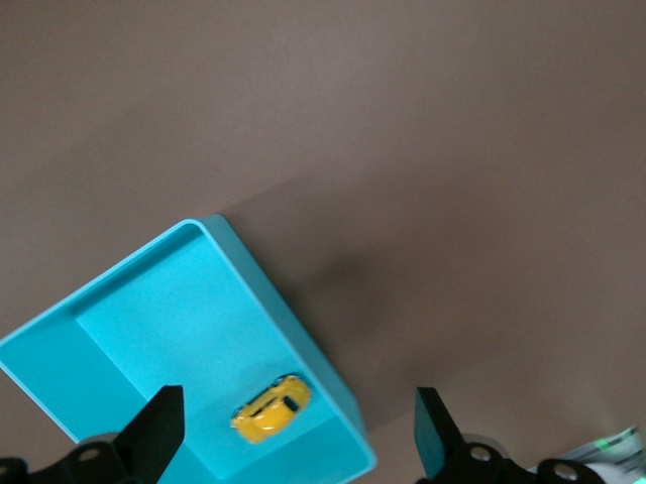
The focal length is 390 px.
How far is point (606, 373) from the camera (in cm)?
51.4
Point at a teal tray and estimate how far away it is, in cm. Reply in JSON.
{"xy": [187, 313], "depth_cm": 46.4}
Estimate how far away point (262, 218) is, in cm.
44.1
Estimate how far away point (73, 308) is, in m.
0.451
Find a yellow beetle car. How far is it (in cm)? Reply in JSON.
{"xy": [273, 410], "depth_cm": 45.1}
